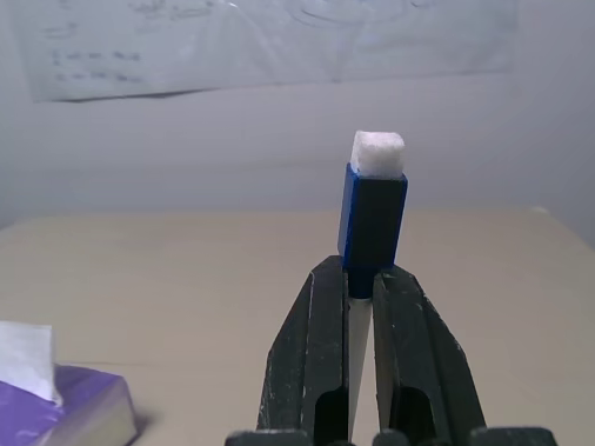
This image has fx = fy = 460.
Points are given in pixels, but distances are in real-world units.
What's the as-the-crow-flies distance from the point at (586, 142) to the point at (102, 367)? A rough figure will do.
4 feet
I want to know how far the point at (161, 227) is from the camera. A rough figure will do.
3 feet
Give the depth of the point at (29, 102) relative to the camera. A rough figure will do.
5 feet
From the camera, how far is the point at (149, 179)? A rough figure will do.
5 feet
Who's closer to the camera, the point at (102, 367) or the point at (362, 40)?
The point at (102, 367)
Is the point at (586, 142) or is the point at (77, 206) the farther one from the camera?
The point at (77, 206)
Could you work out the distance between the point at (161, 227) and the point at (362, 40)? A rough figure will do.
2 feet
